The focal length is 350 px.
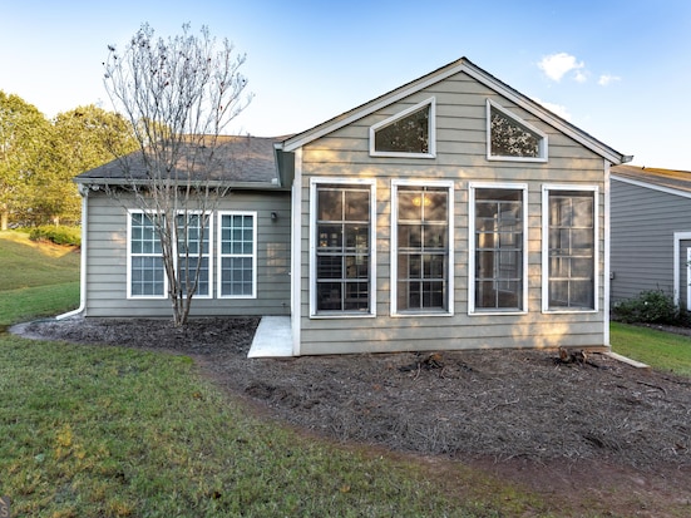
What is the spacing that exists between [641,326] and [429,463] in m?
9.48

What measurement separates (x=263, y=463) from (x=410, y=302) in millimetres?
3515

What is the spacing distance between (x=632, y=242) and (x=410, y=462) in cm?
1181

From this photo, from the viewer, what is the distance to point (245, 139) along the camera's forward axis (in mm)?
10997

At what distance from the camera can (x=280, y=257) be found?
8.39 m

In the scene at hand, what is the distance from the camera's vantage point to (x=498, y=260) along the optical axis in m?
5.85

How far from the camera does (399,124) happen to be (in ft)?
18.0

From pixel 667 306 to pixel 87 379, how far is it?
12.6 metres

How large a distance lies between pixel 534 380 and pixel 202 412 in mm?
3917

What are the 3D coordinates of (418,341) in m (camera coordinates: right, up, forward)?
(1.12, -1.29, 5.56)

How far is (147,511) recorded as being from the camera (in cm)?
201

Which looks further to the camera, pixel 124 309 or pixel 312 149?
pixel 124 309

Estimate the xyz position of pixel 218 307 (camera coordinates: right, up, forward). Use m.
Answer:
(-2.98, -1.14, 8.14)

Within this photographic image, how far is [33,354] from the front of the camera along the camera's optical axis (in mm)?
5014

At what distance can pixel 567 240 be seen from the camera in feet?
19.6

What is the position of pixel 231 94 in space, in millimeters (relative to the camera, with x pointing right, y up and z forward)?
(-2369, 3393, 7154)

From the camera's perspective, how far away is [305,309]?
17.4 feet

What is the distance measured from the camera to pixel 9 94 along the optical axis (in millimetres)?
24353

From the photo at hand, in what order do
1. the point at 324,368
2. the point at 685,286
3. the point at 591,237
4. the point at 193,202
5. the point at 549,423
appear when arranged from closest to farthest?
the point at 549,423 < the point at 324,368 < the point at 591,237 < the point at 193,202 < the point at 685,286

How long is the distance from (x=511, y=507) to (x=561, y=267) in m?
4.71

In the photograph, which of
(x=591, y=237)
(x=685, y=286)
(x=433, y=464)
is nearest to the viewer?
(x=433, y=464)

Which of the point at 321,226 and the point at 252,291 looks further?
the point at 252,291

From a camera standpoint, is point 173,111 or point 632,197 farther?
point 632,197
